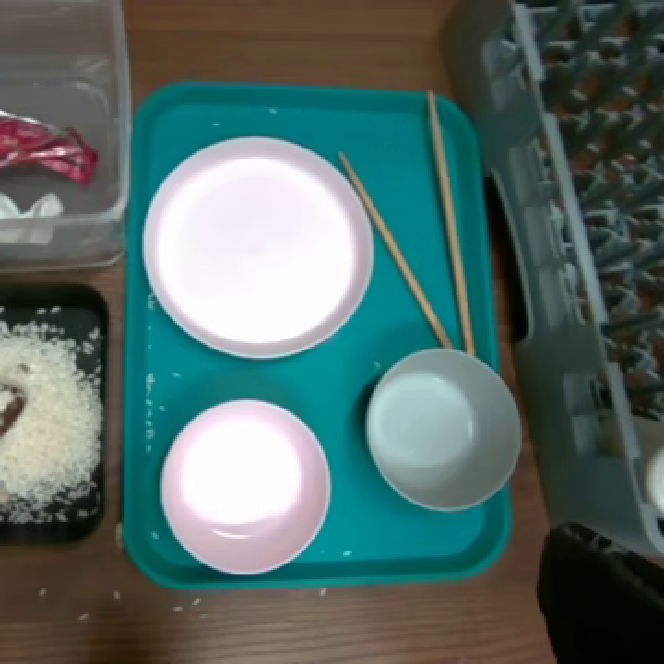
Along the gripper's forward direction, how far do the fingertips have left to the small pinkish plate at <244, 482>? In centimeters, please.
29.6 cm
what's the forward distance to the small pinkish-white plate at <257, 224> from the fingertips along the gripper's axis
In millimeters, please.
421 mm
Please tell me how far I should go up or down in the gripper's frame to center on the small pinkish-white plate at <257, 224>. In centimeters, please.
6.7 cm down
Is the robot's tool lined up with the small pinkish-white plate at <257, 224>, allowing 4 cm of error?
no
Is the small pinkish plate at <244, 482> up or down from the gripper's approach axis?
down
